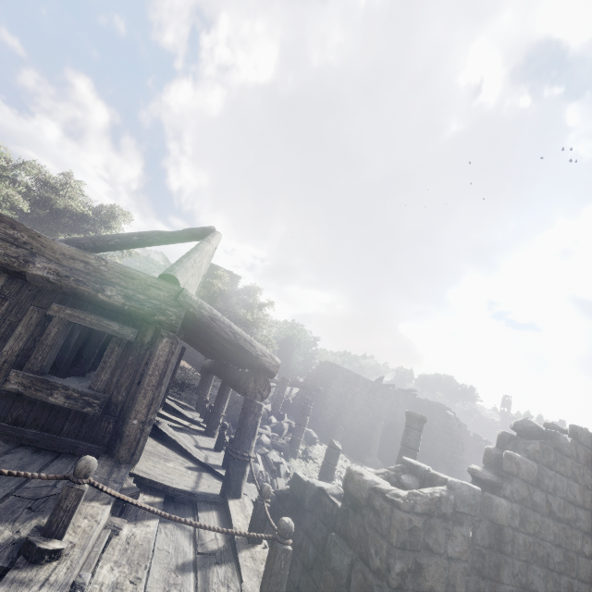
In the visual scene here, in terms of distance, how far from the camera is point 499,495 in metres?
5.29

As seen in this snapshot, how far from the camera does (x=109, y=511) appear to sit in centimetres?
366

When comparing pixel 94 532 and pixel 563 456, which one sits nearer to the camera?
pixel 94 532

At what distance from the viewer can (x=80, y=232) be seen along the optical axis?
1897cm

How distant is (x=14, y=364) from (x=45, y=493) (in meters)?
2.15

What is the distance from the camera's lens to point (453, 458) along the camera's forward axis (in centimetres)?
2394

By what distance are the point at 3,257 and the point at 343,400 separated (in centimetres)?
2527

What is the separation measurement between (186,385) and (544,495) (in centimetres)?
1464

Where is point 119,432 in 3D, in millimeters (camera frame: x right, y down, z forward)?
(-2856, 2211, 4797)

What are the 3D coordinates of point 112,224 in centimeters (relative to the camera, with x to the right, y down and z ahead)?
(-1290, -504, 2080)

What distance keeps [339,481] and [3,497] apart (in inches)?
533

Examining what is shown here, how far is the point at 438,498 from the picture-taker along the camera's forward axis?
4289mm

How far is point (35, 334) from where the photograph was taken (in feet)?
15.5

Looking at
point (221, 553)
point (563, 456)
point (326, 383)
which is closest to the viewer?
point (221, 553)

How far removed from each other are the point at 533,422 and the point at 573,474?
1.17 metres

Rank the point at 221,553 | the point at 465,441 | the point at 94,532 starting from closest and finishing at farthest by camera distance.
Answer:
the point at 94,532 < the point at 221,553 < the point at 465,441

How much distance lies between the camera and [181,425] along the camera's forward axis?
9234mm

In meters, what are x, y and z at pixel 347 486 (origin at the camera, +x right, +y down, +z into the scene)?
(0.88, 3.26, 5.07)

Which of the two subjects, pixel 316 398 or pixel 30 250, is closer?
pixel 30 250

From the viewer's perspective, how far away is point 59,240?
7.17 meters

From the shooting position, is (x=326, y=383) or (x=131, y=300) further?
(x=326, y=383)

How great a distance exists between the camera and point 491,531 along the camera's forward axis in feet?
16.4

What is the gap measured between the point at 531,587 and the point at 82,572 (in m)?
7.01
